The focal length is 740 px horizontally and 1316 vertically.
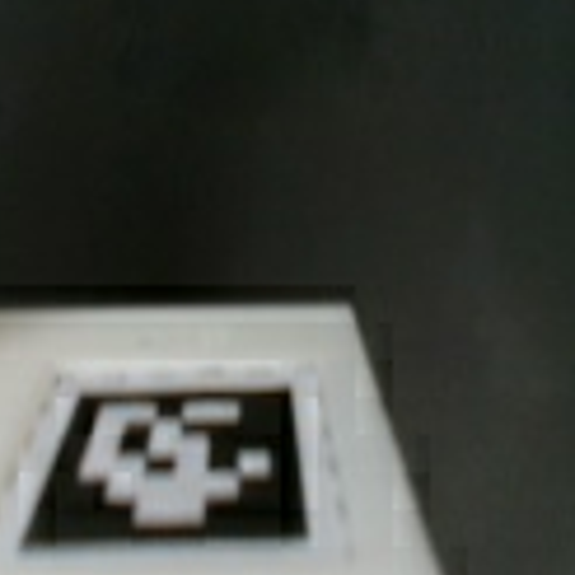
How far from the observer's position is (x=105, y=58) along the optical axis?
0.12 m

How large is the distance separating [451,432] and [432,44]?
0.04 metres

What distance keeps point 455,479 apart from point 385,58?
46mm

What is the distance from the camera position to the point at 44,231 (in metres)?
0.12

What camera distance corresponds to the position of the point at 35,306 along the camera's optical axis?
12.5 centimetres

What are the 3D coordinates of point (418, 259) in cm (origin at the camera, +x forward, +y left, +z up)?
(12.8, -2.2, 0.3)

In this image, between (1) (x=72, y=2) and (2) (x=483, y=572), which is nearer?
(1) (x=72, y=2)

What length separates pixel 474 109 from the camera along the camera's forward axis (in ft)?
0.40

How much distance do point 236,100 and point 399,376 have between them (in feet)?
0.13

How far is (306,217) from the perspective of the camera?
4.91 inches

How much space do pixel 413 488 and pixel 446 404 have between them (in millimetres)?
11

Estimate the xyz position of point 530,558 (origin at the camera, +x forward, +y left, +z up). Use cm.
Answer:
(14.1, -4.5, -2.8)

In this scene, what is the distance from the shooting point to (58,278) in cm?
12.4

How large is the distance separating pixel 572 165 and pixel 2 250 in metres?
0.10

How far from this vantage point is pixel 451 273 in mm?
128

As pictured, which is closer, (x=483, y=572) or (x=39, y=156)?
(x=39, y=156)

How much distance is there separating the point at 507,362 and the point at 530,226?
0.56 inches

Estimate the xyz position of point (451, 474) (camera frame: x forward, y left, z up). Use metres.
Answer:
(0.136, -0.030, -0.019)

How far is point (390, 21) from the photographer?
0.391ft

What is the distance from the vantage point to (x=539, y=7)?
120mm
